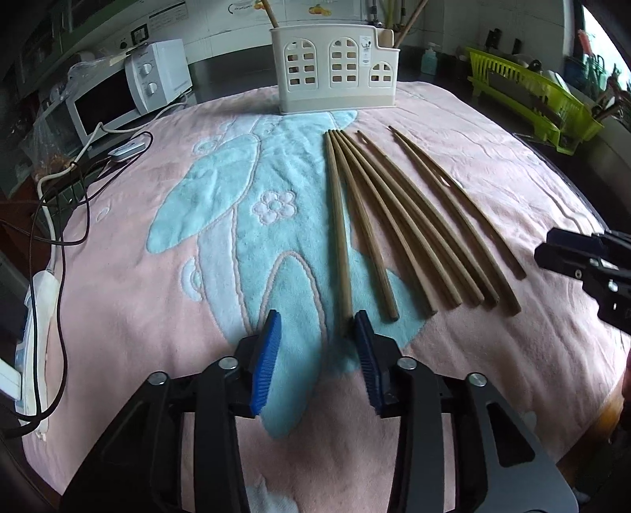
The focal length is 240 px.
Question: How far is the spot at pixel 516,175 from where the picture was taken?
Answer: Around 0.220 m.

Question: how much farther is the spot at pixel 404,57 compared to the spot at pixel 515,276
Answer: Around 0.689 m.

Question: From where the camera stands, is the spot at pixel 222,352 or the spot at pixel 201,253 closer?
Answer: The spot at pixel 222,352.

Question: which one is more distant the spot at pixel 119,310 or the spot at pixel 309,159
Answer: The spot at pixel 309,159.

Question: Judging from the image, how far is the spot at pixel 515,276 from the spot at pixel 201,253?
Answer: Around 0.237 m.

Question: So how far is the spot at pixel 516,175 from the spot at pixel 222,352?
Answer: Around 0.357 m.

